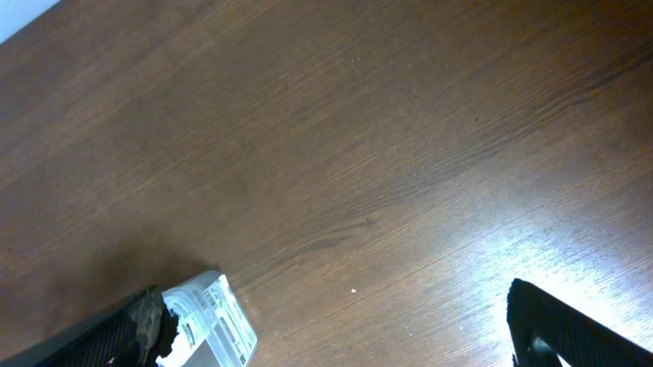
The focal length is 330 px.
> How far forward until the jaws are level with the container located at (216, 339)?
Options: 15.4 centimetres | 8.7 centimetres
15.4 centimetres
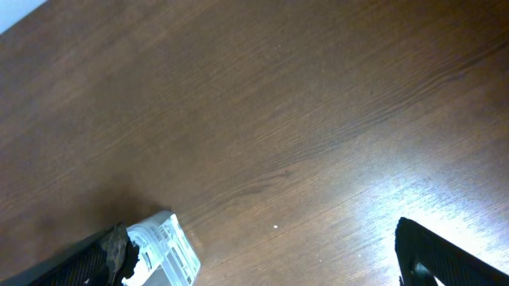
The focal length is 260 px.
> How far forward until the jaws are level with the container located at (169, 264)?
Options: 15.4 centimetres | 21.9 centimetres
15.4 centimetres
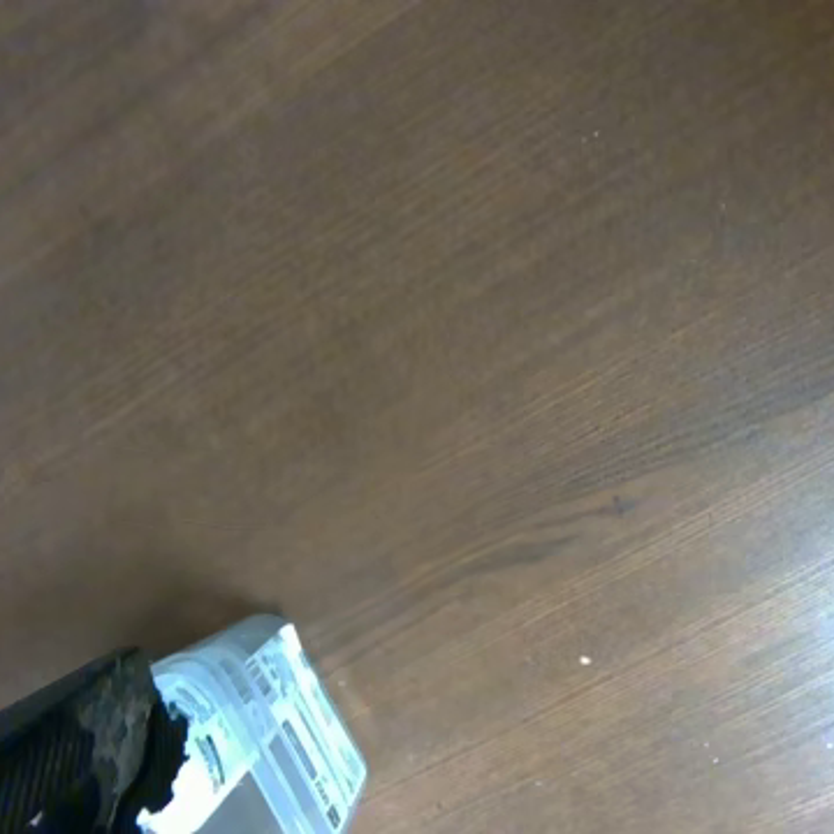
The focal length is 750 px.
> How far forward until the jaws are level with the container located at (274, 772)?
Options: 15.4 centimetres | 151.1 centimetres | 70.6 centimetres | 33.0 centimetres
15.4 centimetres
